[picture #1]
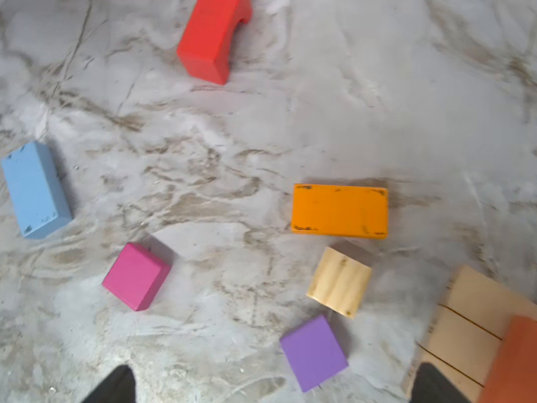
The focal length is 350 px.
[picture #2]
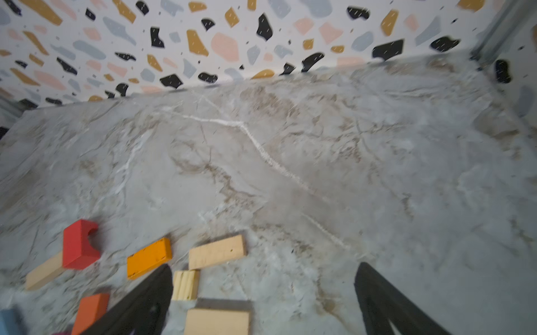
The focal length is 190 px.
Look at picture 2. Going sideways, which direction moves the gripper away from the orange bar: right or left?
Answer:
right
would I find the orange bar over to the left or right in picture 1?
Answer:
right
